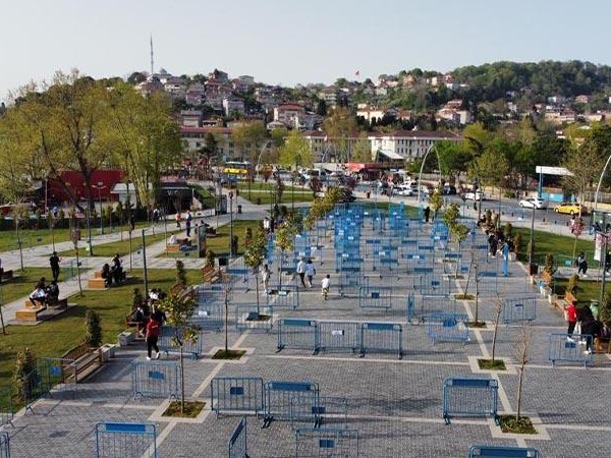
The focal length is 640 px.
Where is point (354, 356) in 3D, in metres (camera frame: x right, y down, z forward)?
(1.41, 3.64, 18.03)

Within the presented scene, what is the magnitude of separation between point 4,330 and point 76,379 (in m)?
6.31

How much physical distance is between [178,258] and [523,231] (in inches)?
976

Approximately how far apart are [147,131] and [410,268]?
31454 mm

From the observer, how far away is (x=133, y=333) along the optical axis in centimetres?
1983

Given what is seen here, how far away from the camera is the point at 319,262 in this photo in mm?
32756

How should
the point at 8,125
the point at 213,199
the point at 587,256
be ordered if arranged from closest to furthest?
the point at 587,256, the point at 8,125, the point at 213,199

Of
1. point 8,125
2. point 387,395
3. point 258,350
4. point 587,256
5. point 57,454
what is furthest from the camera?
point 8,125

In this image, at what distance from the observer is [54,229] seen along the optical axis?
1845 inches

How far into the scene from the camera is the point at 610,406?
1451cm

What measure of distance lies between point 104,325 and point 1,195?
1536 inches

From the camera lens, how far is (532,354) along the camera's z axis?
1814cm

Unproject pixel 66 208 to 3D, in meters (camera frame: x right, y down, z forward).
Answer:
(-22.08, -1.93, 60.06)

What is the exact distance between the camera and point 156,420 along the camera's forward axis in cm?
1406

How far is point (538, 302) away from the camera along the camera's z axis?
2451cm

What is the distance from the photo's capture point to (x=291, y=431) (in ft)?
44.1

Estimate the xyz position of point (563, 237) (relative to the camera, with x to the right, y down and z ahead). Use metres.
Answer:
(17.45, 0.59, 42.09)

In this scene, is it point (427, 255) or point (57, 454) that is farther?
point (427, 255)

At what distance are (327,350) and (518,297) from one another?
410 inches

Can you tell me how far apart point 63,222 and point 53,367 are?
35.0 meters

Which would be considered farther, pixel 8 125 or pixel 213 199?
pixel 213 199

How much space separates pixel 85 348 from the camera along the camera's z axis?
56.5 ft

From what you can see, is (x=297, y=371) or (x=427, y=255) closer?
(x=297, y=371)
